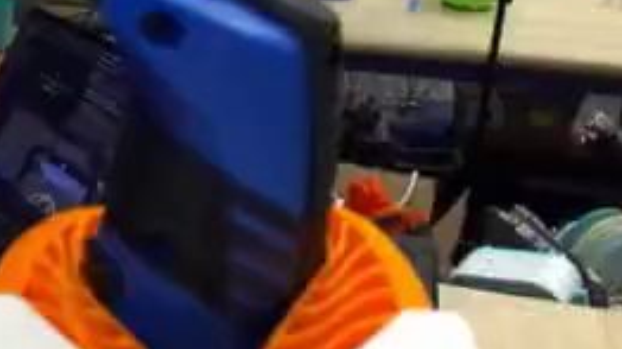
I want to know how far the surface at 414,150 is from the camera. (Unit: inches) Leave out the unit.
112.9
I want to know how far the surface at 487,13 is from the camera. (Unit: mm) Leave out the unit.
2413
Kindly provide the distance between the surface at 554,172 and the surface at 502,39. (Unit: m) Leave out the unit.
0.361
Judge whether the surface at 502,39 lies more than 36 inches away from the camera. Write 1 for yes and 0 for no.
1
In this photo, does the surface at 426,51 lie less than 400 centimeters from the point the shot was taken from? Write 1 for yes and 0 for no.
1
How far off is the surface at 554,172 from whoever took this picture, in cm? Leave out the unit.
227.6
